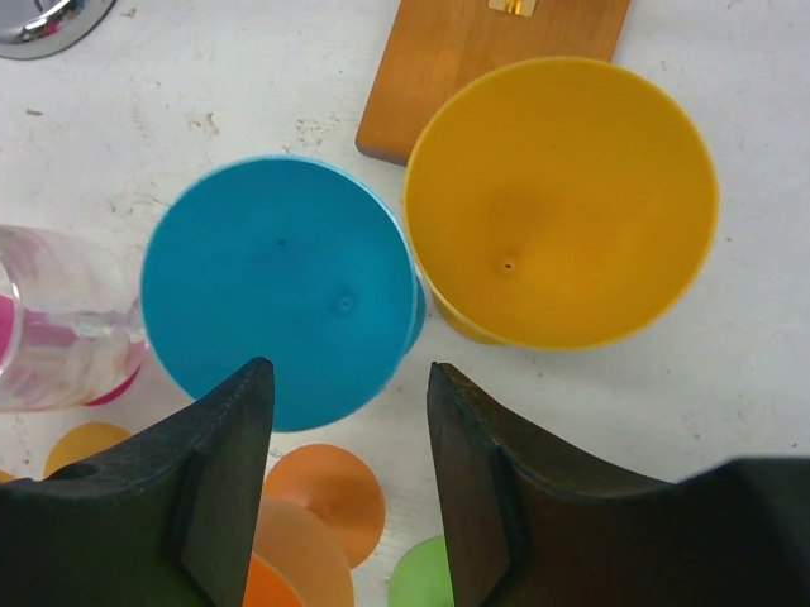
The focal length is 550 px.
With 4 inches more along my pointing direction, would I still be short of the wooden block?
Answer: yes
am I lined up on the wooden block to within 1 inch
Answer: no
